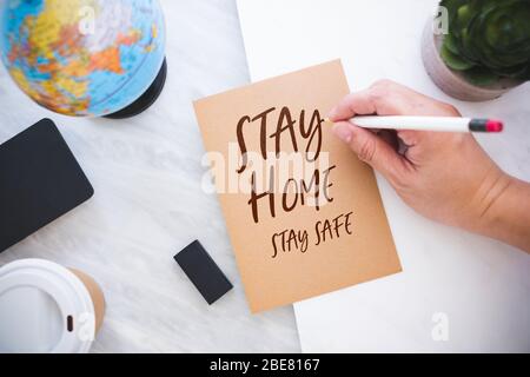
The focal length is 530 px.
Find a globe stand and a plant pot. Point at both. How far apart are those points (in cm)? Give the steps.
Globe stand: at (144, 97), depth: about 51.0 cm
Plant pot: at (455, 77), depth: about 48.2 cm
Gap across the image: about 29.2 cm
Depth gap = 51.0 - 48.2 = 2.8 cm
Total distance = sqrt(gap across the image^2 + depth gap^2) = sqrt(29.2^2 + 2.8^2) = 29.3 cm
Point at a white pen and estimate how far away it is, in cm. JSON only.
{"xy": [429, 123], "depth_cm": 41.0}
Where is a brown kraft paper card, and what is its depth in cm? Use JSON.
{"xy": [293, 190], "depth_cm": 51.7}
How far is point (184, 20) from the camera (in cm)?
53.4
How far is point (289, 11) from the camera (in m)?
0.532
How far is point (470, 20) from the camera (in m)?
0.423
